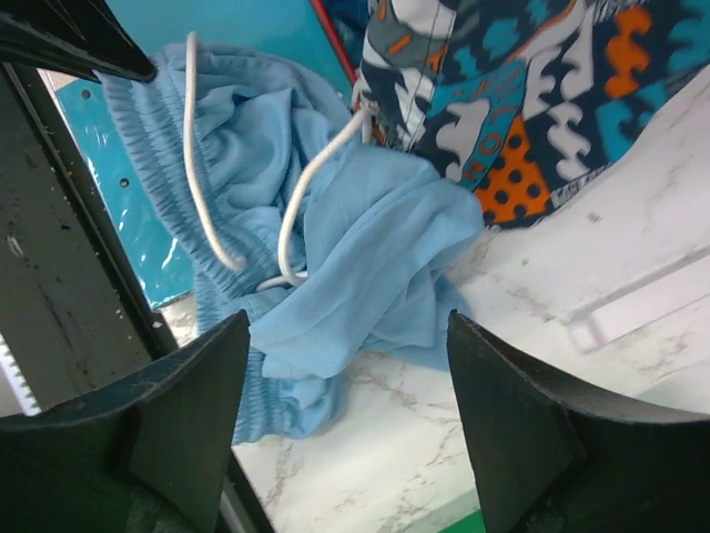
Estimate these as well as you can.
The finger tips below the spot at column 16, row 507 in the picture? No.
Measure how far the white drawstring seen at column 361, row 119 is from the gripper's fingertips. It's 0.162 m.
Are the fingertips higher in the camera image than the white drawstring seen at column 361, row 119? No.
